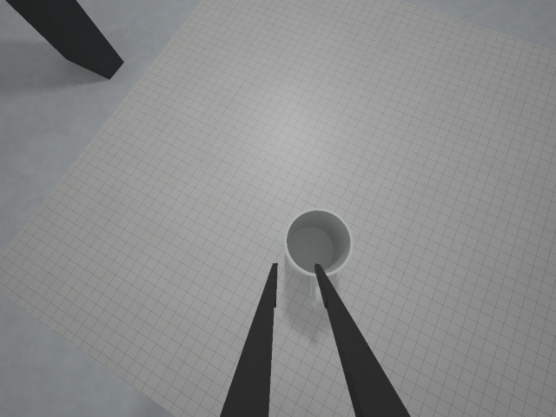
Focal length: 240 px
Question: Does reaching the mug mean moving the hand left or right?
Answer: Right

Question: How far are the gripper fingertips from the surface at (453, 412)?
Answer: 33.1 cm

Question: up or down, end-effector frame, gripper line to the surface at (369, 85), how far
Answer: 18.2 cm up

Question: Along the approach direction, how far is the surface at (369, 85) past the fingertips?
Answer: 32.7 cm

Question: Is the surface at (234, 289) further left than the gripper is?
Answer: Yes

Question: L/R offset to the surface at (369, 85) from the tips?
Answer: 14.3 cm to the right

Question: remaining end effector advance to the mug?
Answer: 19.2 cm

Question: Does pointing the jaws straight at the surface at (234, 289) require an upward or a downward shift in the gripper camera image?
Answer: Down

